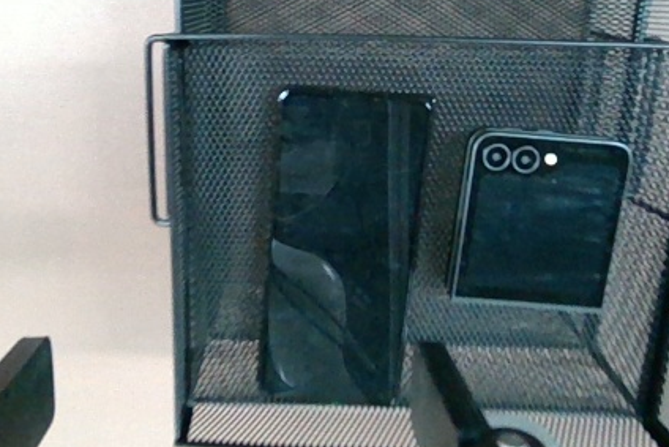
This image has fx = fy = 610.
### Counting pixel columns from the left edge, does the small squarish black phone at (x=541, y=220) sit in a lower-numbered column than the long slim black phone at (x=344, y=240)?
no

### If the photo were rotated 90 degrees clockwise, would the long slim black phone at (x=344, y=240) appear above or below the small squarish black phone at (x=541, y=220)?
above

